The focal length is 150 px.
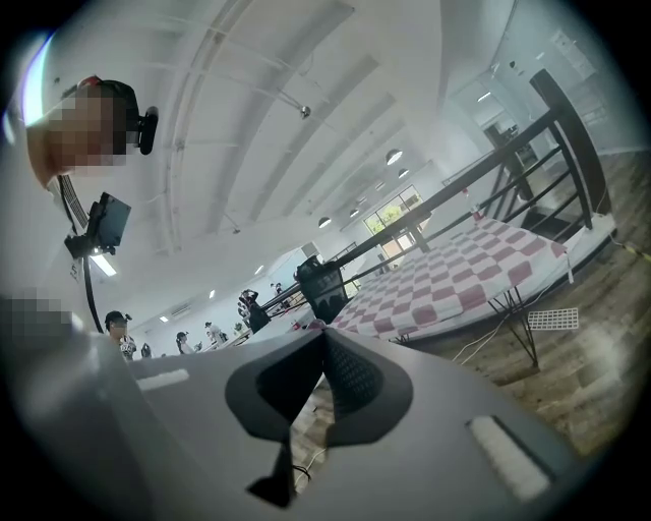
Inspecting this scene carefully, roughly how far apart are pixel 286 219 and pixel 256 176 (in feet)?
9.212

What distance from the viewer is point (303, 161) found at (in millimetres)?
4256

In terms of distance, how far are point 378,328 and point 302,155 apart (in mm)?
4794

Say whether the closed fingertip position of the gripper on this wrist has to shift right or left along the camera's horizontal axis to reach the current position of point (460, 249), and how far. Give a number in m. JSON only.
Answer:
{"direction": "right", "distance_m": 0.753}

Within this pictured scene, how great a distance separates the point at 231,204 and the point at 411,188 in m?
7.524

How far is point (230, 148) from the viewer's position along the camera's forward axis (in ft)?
8.294

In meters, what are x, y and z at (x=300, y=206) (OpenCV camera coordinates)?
(-1.055, -2.231, 6.360)

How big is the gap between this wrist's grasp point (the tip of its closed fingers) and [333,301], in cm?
141.0

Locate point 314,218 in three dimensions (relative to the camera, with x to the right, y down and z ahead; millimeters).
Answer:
(-503, -1932, 7310)

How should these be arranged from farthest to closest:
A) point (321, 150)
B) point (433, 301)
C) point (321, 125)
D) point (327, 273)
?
point (321, 150) > point (321, 125) > point (327, 273) > point (433, 301)

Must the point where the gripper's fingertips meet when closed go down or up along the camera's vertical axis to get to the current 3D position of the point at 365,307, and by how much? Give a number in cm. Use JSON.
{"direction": "down", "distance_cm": 25.0}

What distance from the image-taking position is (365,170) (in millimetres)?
6294

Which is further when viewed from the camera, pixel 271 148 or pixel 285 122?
pixel 271 148

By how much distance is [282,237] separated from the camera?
20.878 feet

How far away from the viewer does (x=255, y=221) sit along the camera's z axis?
5.673 m

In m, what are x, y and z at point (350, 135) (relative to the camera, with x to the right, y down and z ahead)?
(0.801, -3.884, 4.107)

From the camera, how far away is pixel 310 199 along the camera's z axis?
6400 mm

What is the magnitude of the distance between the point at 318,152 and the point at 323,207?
3206 millimetres

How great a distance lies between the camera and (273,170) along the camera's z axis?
4.087m

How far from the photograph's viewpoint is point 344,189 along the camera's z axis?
22.939 ft

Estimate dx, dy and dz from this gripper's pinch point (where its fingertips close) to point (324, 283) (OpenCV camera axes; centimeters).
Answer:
(0.5, 19.7, 139.4)

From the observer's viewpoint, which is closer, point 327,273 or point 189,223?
point 327,273

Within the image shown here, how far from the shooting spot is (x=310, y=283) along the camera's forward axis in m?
1.609

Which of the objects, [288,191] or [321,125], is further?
[288,191]

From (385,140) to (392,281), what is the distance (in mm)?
6453

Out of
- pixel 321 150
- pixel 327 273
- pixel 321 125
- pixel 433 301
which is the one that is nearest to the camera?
pixel 433 301

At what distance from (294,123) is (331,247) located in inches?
199.42
